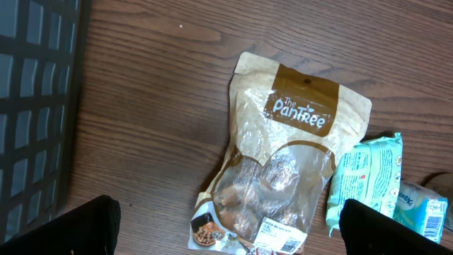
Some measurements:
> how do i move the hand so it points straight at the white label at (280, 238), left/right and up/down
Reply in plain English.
Move 0.06 metres right and 0.14 metres down.
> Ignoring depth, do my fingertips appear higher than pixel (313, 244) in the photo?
Yes.
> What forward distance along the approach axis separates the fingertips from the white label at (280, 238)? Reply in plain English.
About 0.10 metres, forward only.
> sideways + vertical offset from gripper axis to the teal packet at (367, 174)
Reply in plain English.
Move the gripper 0.16 metres right and 0.09 metres down.
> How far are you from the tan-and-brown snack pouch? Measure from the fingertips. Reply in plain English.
It measures 0.16 metres.
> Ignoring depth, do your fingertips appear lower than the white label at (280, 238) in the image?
No.
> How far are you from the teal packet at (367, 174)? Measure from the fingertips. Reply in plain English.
That's about 0.22 metres.
